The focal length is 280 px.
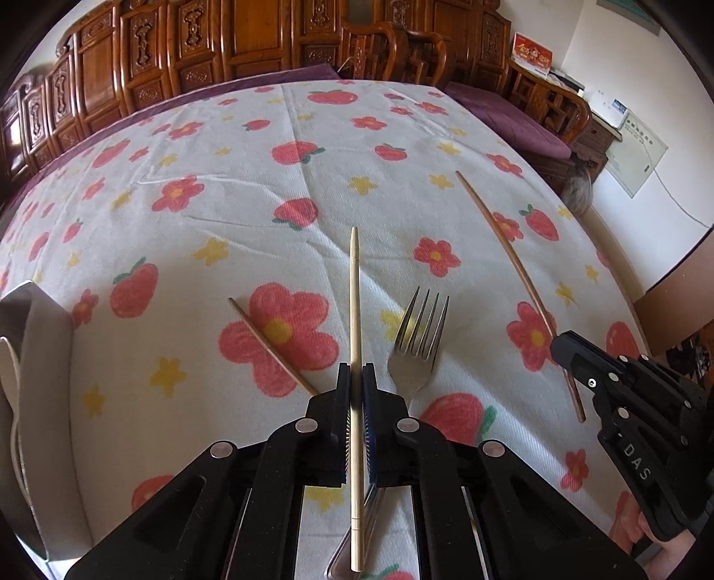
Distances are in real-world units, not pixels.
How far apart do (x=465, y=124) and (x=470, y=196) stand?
0.703ft

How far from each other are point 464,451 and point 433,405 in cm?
7.3

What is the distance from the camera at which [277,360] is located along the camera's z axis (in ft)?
0.473

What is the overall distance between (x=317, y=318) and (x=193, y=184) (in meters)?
0.191

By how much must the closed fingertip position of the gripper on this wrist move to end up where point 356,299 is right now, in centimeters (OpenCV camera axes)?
(0.0, -3.7, 2.0)

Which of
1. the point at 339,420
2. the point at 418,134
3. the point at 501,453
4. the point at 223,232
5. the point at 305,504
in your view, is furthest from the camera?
the point at 418,134

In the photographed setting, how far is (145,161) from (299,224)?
0.260 metres

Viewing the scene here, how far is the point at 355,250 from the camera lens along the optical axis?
171 mm

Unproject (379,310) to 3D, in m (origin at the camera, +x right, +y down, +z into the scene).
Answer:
(0.014, 0.004, 0.168)

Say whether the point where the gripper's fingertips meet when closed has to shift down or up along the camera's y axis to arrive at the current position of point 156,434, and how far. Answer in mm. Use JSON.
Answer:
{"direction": "down", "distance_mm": 41}

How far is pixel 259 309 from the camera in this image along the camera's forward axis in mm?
160

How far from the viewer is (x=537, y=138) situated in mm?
623

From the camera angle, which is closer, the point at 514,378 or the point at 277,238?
the point at 514,378

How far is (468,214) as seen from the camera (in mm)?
223

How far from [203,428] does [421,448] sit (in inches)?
4.68

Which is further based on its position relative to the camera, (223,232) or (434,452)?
(223,232)

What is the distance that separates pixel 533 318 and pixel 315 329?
0.159m

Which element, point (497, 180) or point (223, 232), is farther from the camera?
point (497, 180)

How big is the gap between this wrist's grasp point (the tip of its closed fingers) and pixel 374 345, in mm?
31

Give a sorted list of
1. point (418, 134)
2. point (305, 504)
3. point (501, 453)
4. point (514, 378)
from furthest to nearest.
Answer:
point (418, 134), point (514, 378), point (305, 504), point (501, 453)

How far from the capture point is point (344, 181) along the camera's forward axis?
22.6cm

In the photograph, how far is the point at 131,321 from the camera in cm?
14.4

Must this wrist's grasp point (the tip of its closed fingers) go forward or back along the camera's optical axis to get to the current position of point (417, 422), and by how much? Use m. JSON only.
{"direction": "back", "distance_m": 0.050}

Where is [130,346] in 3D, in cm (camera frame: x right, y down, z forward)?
(-15.2, 2.9, 13.6)

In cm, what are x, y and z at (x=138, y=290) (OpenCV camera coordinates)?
(-16.1, -1.0, 15.6)

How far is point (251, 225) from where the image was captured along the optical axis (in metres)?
0.192

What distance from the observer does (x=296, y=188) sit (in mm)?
216
